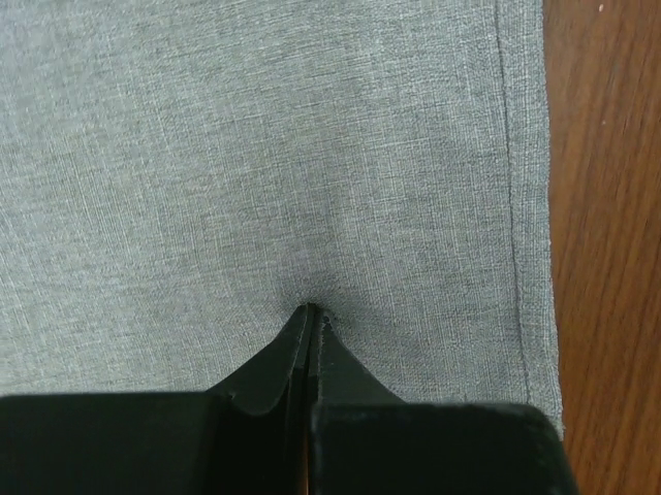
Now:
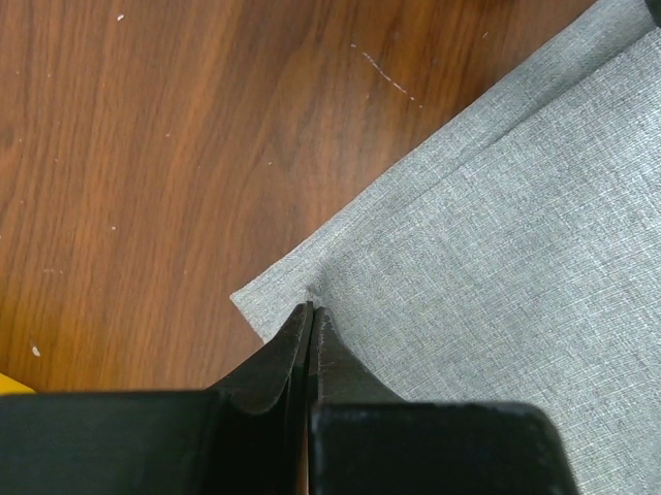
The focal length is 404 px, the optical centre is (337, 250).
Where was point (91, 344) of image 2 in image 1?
out of view
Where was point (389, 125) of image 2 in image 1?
out of view
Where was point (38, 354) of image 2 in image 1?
out of view
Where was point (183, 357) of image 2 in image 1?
out of view
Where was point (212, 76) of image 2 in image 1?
out of view
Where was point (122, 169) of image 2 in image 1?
out of view
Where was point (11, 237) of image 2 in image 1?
out of view
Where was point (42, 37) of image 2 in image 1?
out of view
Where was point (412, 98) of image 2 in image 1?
out of view
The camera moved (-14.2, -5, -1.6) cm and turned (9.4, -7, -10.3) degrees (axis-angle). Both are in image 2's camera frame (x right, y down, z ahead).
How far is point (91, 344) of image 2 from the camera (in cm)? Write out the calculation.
Match in image 1: out of view, so can't triangulate
Depth ~ 21.9 cm
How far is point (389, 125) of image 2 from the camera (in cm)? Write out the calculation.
Match in image 1: out of view, so can't triangulate
Depth ~ 18.2 cm
